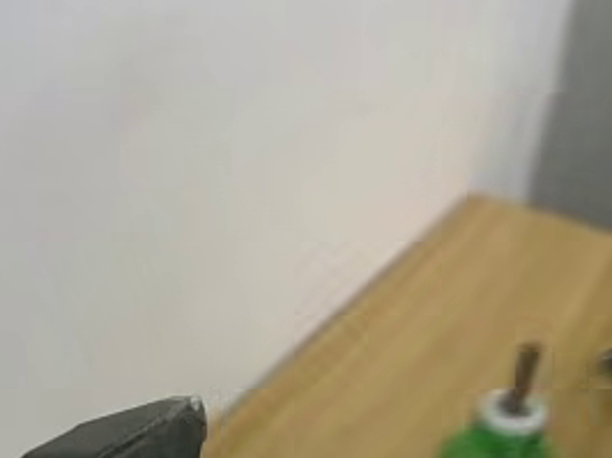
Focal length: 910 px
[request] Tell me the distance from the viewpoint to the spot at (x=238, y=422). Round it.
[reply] about 14 inches
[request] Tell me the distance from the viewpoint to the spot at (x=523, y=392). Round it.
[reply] about 11 inches
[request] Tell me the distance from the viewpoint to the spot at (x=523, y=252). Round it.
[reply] about 21 inches
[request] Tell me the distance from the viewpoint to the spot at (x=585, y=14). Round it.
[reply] about 27 inches
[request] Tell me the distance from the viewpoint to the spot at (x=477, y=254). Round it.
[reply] about 21 inches
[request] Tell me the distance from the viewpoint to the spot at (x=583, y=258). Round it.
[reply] about 21 inches
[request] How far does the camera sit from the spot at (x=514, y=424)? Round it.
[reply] about 11 inches
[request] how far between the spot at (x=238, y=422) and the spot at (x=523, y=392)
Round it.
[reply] about 5 inches
